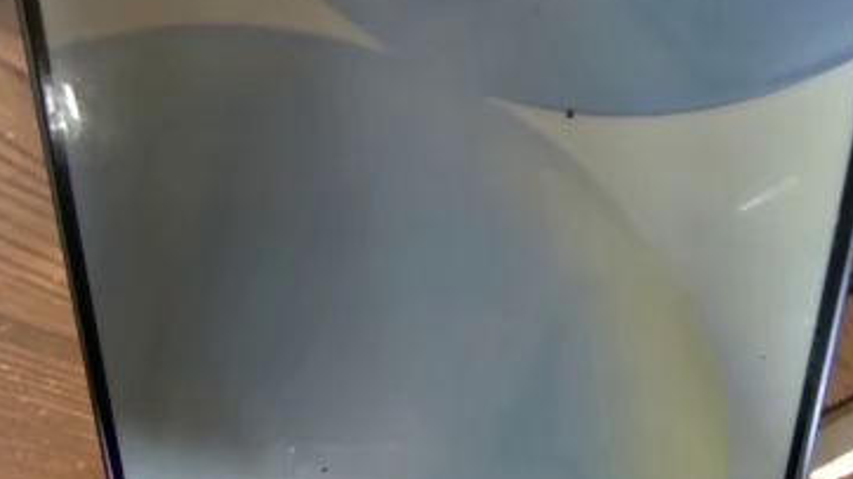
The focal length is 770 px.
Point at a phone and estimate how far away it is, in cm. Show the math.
Location: (460, 109)
Opposite edges: (74, 294), (842, 294)
Span in pixels = 842 - 74 = 768 px
Real span ~ 7.3 cm
Depth = focal length * real span / span in pixels = 770 * 7.3 / 768 = 7.3 cm
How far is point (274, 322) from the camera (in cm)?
7.4
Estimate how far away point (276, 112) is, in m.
0.07
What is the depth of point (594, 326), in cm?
7.3
